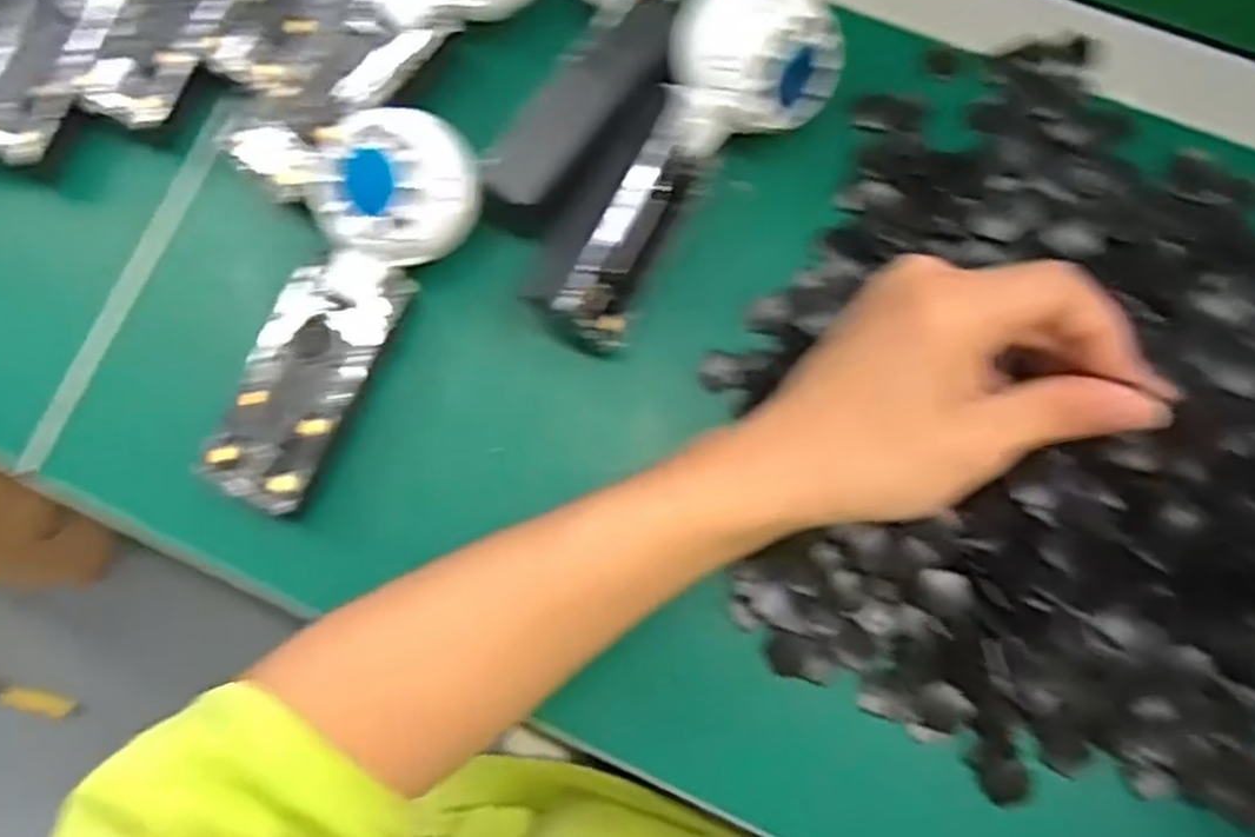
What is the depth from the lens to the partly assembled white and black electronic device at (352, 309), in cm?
37.6
